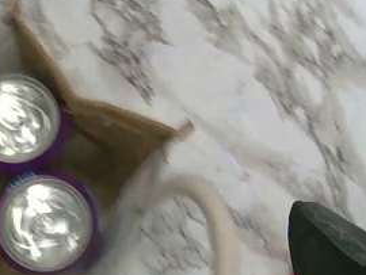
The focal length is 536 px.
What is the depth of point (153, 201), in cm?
27.4
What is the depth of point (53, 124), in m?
0.322
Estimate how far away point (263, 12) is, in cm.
48.7
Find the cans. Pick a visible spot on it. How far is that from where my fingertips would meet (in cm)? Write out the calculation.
Where the fingertips would meet: pixel (140, 210), depth ~ 14.9 cm
Cans: pixel (43, 221), depth ~ 31.3 cm
Ahead = object depth - fingertip depth = 31.3 - 14.9 = 16.4 cm
Right of the fingertips ~ -6.4 cm
Down from the fingertips ~ 2.7 cm
Distance = sqrt(ahead**2 + right**2 + down**2) = sqrt(16.4**2 + (-6.4)**2 + 2.7**2) = 17.8 cm
